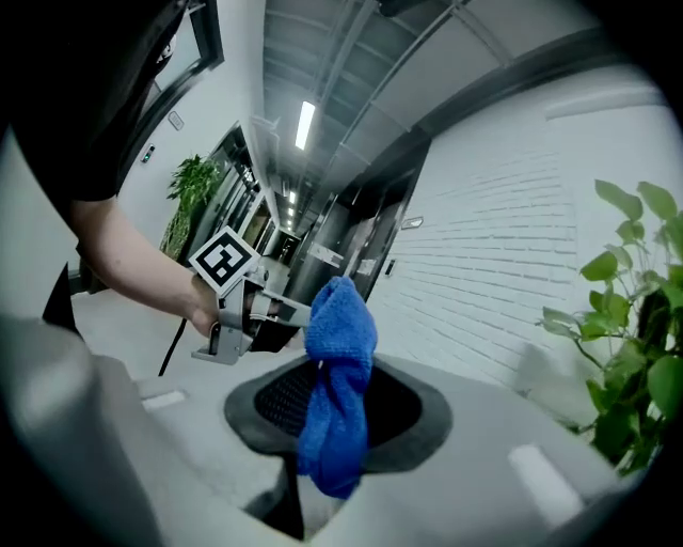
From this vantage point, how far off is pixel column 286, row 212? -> Somewhere near 4.58 metres.
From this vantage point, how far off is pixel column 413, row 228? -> Somewhere near 1.36 metres.
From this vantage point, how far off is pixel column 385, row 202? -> Somewhere near 2.48 metres.
